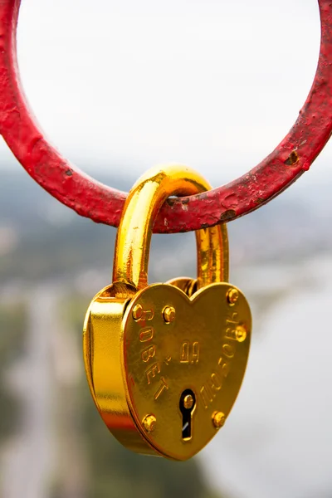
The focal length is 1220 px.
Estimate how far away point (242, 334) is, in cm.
38.7
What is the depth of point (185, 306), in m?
0.354
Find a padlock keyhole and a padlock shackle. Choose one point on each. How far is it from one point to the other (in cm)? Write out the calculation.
Padlock keyhole: pixel (187, 412), depth ≈ 36.0 cm
Padlock shackle: pixel (146, 219), depth ≈ 34.1 cm
Gap in the image plane ≈ 5.8 cm
Depth gap = 36.0 − 34.1 = 1.9 cm
Distance = √(gap in the image plane² + depth gap²) = √(5.8² + 1.9²) = 6.1 cm
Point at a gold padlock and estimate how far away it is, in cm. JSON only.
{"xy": [166, 334], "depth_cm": 34.5}
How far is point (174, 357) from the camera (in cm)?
34.8
